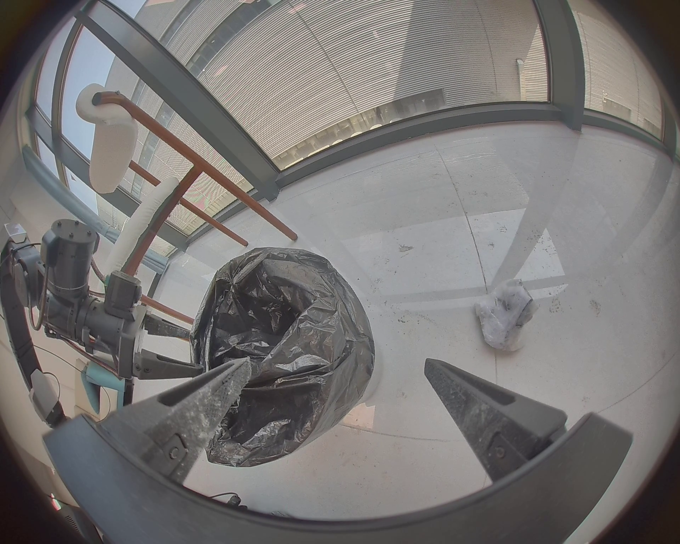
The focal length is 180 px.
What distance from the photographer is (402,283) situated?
0.387 metres

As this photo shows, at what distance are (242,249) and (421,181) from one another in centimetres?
81.0

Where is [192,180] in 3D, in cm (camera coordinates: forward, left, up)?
(37.1, 38.5, 24.5)

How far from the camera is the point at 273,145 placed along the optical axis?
2.545 ft

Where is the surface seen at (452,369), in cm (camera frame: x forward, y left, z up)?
(7.1, -5.3, -4.5)

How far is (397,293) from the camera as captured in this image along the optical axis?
382 millimetres

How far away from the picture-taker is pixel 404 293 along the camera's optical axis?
1.234 ft

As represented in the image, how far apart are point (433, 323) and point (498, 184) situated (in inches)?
16.12

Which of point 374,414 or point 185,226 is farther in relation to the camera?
point 185,226

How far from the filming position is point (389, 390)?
30.3 centimetres

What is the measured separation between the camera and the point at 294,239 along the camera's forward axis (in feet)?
2.114

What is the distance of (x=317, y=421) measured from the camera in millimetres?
120

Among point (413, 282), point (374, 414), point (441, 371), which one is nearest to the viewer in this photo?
point (441, 371)

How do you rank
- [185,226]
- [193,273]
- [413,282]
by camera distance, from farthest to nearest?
[185,226] → [193,273] → [413,282]

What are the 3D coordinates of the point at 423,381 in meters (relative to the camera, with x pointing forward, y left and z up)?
(0.283, -0.153, -0.194)

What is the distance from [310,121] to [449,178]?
0.630m

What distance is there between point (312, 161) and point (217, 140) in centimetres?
44.7

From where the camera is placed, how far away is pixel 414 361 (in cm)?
30.7

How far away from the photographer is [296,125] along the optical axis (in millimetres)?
677

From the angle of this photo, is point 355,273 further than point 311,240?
No

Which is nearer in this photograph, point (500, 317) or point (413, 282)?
point (500, 317)

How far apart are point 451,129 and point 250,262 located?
0.826m

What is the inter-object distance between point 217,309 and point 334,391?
0.607 feet
